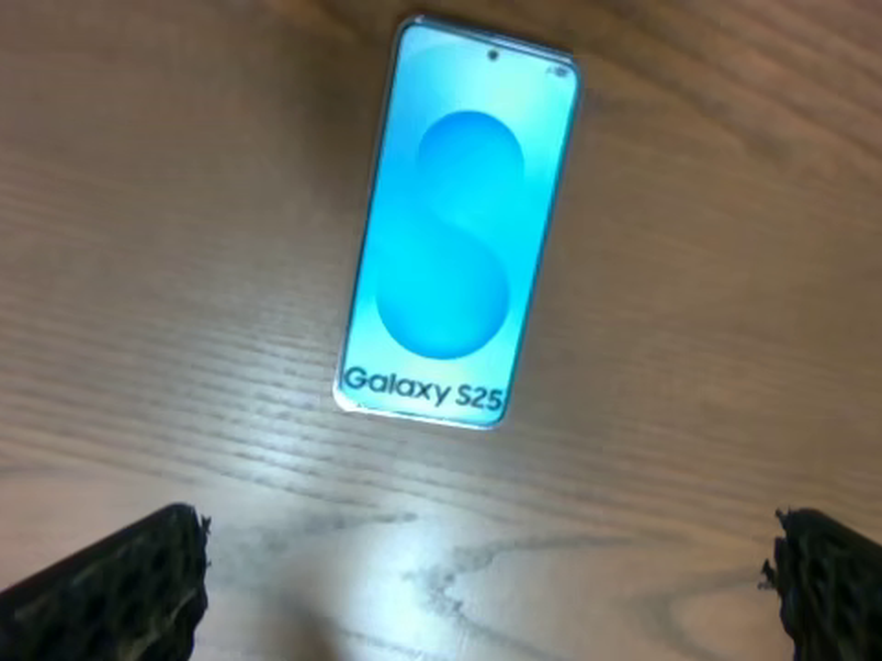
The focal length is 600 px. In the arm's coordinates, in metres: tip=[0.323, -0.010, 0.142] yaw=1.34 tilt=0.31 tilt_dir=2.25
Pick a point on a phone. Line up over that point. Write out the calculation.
Phone: at (456, 219)
Spot straight below the gripper: (415, 340)
Error right in the picture: about 0.016 m
Error up in the picture: about 0.047 m
Picture right, in the arm's axes = (cos(yaw), sin(yaw)) = (cos(1.34), sin(1.34)) = (0.229, 0.973)
Picture up, in the arm's axes = (-sin(yaw), cos(yaw)) = (-0.973, 0.229)
Move = error right * picture right + error up * picture up = 0.016 * (0.229, 0.973) + 0.047 * (-0.973, 0.229) = (-0.042, 0.026) m
New position = tip + move = (0.323, -0.010) + (-0.042, 0.026) = (0.281, 0.016) m
Length of the move = sqrt((-0.042)^2 + 0.026^2) = 0.049 m
Lined up before the move (within 0.02 m)? 0.049 >= 0.02, so no
